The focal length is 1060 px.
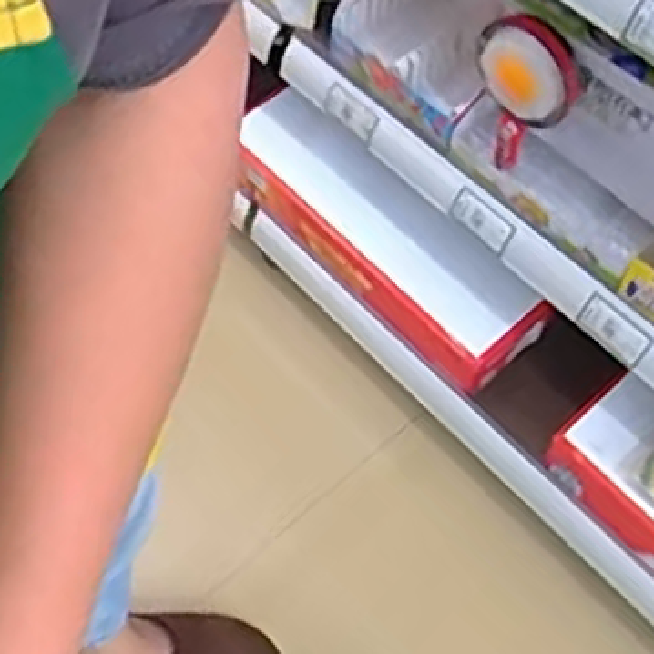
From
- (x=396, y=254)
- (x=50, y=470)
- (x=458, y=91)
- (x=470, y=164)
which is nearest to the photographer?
(x=50, y=470)

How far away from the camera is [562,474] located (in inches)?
40.12

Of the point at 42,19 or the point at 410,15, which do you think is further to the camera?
the point at 410,15

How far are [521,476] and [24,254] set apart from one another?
815 mm

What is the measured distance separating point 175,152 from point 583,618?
3.166 ft

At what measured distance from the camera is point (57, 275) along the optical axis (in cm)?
30.3

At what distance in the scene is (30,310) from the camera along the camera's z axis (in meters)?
0.309

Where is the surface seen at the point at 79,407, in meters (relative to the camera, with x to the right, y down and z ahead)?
(-0.073, 0.023, 0.319)

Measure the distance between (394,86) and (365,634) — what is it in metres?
0.597

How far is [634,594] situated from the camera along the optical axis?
1.008 metres

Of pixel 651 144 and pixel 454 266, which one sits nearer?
pixel 651 144

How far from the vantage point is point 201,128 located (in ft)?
0.948

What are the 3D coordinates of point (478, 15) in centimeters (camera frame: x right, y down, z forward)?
(14.2, -29.4, 97.1)

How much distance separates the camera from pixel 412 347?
3.599ft

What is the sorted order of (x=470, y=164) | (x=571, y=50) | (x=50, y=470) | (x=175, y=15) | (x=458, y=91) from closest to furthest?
(x=175, y=15)
(x=50, y=470)
(x=571, y=50)
(x=470, y=164)
(x=458, y=91)

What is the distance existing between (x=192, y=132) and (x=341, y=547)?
95.6cm

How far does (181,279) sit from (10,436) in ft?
0.237

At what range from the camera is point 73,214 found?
0.296m

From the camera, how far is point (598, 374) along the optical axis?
108.4cm

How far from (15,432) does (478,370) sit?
2.504 feet

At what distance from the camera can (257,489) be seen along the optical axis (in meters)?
1.227

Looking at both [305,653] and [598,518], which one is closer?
[598,518]

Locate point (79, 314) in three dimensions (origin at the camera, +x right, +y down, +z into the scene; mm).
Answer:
(-71, -4, 307)
